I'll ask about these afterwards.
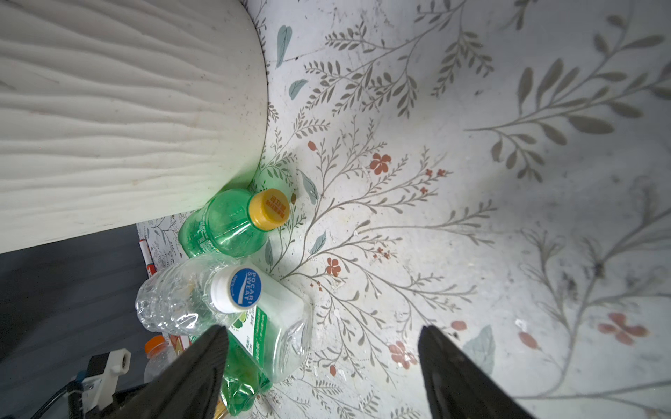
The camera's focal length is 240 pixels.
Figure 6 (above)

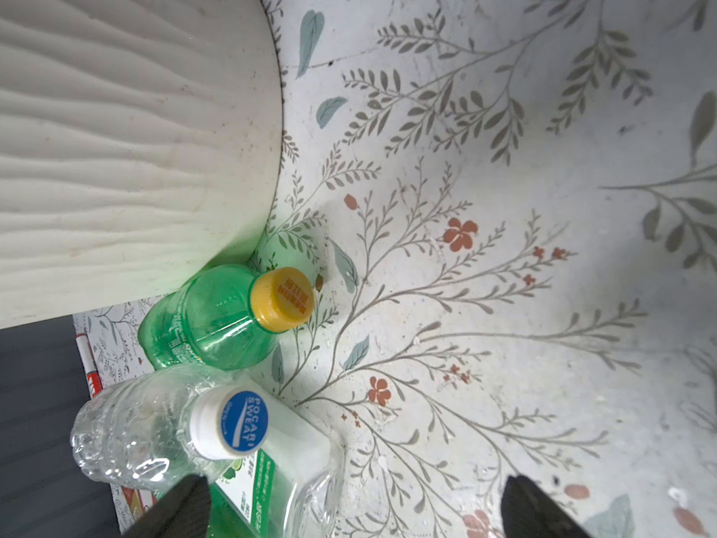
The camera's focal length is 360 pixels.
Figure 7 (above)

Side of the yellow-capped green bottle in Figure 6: left.
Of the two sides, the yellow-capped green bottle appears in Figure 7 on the left.
